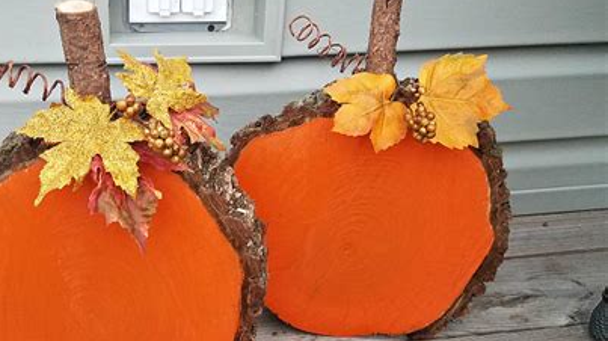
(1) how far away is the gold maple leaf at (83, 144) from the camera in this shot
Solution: Approximately 37.6 inches.
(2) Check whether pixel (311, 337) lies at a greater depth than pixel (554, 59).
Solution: No
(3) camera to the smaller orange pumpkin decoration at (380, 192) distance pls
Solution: Its depth is about 44.1 inches.
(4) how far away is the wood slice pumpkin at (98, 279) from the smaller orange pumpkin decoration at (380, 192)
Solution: Looks like 11.2 inches.
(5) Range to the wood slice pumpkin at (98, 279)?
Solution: About 40.2 inches from the camera.
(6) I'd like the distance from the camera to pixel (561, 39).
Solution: Roughly 53.4 inches.
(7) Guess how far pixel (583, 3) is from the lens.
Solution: I'd say 52.8 inches.
